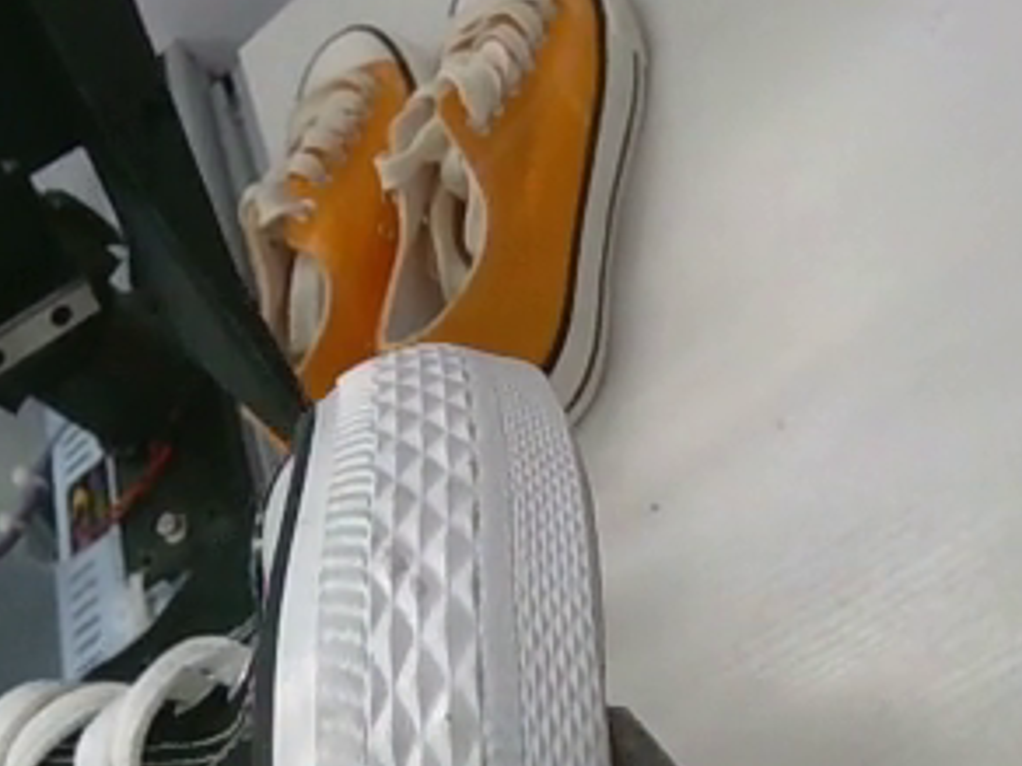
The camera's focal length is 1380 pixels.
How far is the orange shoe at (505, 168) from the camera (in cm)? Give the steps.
Actual size ≈ 8.7 cm
Endpoints: (388, 151), (617, 185)
Size in the image = √((617 - 388)² + (185 - 151)²) = 232 px
Depth = focal length × actual size / size in the image = 1380 × 8.7 / 232 = 51.7 cm
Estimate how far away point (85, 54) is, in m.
0.285
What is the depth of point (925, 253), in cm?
43.2
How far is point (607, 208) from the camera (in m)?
0.513
